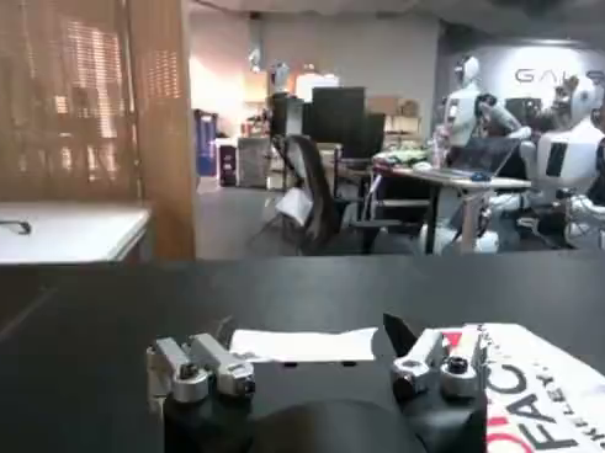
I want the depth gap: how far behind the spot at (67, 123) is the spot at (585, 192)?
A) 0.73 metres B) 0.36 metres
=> A
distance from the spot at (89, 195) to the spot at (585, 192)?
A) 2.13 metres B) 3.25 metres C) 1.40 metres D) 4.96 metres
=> A
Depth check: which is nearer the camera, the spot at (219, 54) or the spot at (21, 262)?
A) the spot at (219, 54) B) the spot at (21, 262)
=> B
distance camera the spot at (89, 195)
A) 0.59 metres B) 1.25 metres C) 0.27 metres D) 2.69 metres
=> B
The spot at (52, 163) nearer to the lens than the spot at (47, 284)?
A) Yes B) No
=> B
